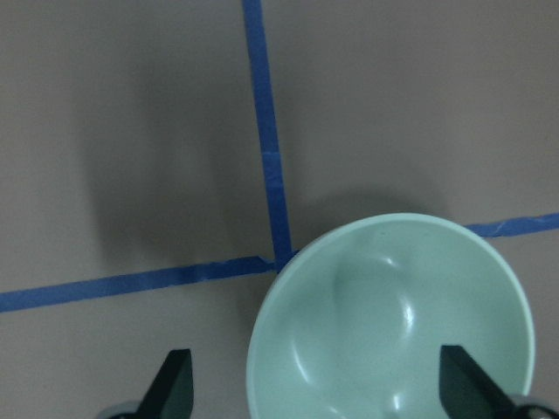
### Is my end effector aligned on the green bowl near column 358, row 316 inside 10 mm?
nope

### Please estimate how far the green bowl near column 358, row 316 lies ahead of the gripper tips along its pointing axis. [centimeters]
6.3 cm

